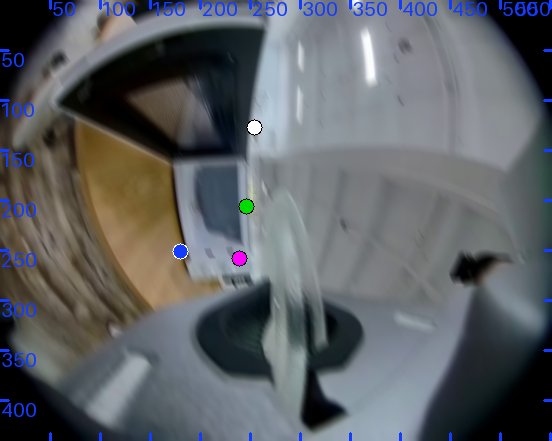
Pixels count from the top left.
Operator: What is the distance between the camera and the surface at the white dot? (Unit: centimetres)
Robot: 459.8
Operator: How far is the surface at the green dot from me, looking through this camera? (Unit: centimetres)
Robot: 41.8
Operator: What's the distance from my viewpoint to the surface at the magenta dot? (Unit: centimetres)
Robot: 43.7
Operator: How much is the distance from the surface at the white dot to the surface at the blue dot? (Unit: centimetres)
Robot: 568.7
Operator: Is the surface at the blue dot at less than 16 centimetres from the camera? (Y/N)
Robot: N
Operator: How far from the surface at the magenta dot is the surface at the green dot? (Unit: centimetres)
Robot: 18.7
